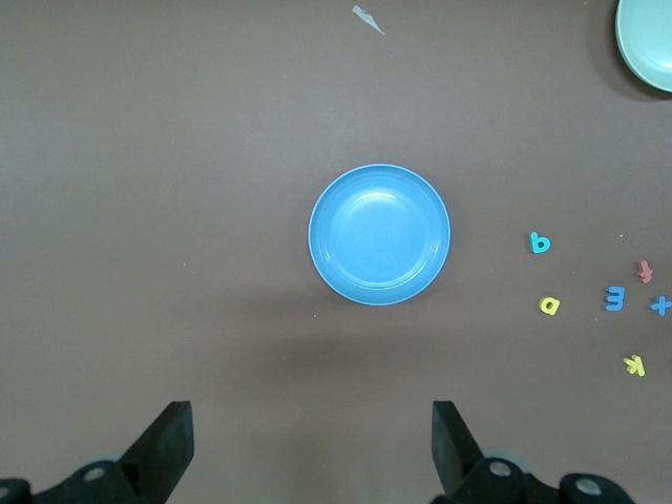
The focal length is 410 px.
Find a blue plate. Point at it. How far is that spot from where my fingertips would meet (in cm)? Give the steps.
Where the fingertips would meet: pixel (313, 410), depth: about 16.4 cm
Blue plate: pixel (379, 230), depth: about 58.1 cm
Forward = object depth - fingertip depth = 58.1 - 16.4 = 41.7 cm
Right of the fingertips: about 6.8 cm
Down from the fingertips: about -9.9 cm
Straight-line distance = sqrt(forward^2 + right^2 + down^2) = sqrt(41.7^2 + 6.8^2 + (-9.9)^2) = 43.4 cm
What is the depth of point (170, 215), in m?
0.583
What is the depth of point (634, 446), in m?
0.638
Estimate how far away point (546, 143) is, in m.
0.570
